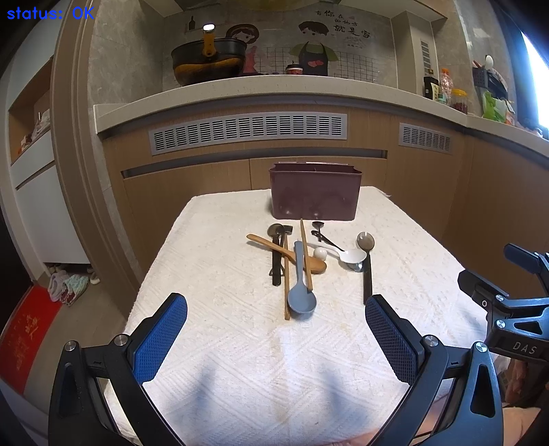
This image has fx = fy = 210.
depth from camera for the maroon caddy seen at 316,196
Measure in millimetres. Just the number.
408

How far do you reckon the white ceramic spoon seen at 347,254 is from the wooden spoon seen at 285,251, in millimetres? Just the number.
96

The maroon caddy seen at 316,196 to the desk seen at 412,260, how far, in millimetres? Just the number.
220

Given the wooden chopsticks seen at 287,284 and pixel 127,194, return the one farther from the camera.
pixel 127,194

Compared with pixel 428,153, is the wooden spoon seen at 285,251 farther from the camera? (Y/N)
N

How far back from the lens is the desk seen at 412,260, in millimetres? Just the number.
299

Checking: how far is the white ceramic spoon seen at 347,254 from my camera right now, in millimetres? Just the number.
308

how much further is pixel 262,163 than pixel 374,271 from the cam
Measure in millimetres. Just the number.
293

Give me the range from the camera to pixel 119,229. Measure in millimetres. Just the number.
612

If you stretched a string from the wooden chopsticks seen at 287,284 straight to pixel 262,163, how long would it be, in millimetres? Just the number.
410

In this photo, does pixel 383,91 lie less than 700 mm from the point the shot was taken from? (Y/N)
Y

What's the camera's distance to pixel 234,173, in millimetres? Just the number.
590

